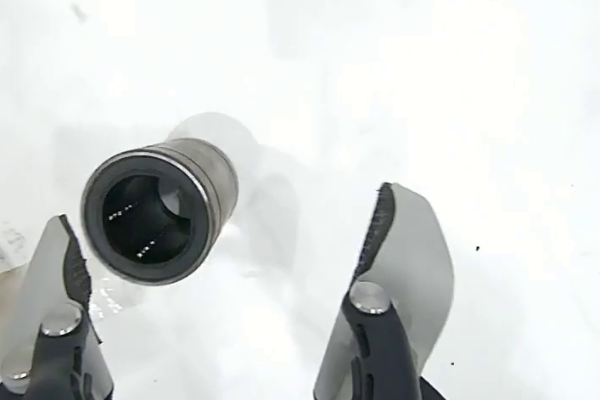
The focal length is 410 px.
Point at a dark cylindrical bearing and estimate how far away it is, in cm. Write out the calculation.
Location: (140, 241)
Endpoints: (146, 147), (180, 279)
Apparent size = sqrt((180 - 146)**2 + (279 - 147)**2) = 136 px
Physical size ~ 5.0 cm
Distance = focal length * physical size / apparent size = 410 * 5.0 / 136 = 15.1 cm
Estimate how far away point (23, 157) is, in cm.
22.8
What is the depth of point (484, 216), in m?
0.200
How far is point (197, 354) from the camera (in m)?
0.239
